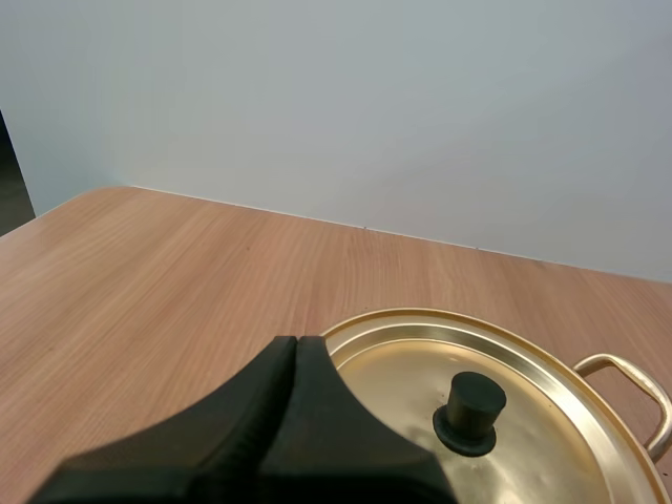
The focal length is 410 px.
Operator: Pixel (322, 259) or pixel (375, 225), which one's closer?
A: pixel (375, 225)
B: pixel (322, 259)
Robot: B
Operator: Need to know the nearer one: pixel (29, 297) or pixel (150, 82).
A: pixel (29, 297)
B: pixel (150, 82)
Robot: A
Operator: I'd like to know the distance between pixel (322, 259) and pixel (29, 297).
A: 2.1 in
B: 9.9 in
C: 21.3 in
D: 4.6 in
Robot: B
